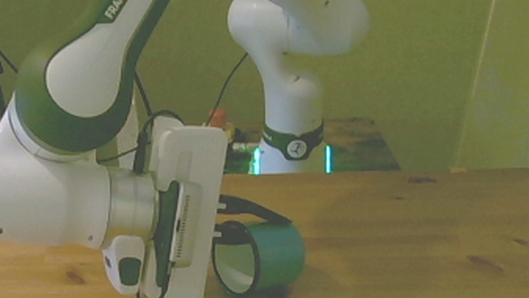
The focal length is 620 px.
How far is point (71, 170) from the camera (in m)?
0.604
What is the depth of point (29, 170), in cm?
58.3
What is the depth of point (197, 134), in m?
0.647
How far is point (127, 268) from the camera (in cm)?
63.5
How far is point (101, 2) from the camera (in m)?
0.549
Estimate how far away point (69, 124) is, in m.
0.519
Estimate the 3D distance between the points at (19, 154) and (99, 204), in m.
0.091
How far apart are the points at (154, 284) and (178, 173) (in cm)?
12.2
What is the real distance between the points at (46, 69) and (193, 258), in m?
0.263
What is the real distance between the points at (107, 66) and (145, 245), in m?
0.188
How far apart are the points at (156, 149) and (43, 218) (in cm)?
14.0
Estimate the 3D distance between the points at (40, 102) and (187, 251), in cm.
23.8
